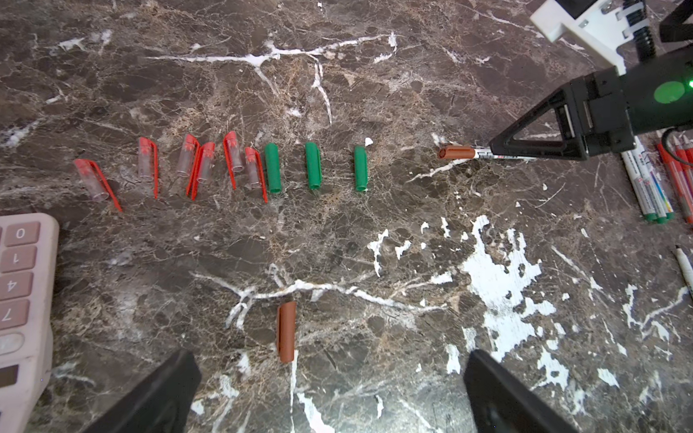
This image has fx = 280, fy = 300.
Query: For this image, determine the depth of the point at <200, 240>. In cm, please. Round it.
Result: I'd say 23 cm.
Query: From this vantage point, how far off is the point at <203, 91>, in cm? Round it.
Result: I'd estimate 26 cm.
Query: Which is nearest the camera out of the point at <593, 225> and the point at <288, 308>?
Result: The point at <288, 308> is closest.
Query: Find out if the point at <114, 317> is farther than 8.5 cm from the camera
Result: yes
